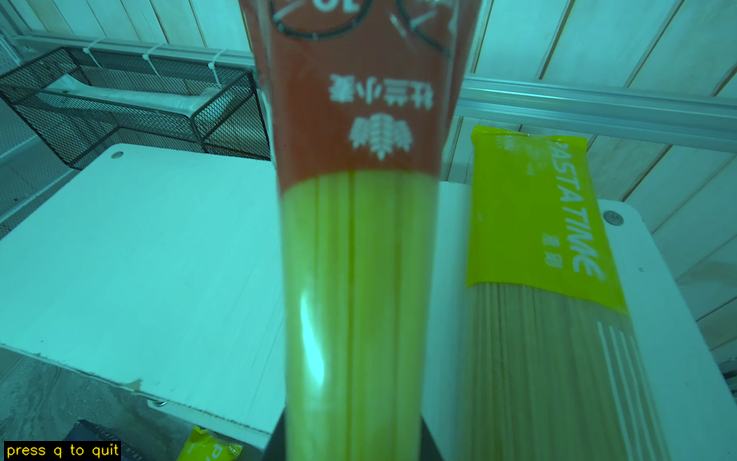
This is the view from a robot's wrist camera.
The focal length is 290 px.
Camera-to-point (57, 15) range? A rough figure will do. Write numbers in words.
Sixteen inches.
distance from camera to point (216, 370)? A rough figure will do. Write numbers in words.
Six inches.
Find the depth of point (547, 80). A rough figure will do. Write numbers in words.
Twelve inches.
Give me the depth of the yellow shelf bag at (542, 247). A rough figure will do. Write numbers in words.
Seven inches.
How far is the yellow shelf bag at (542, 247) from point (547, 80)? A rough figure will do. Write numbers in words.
Eight inches.
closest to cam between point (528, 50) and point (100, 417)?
Point (528, 50).
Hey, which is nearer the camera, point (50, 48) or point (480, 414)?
Point (480, 414).
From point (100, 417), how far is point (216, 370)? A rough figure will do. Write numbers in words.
Nineteen inches.
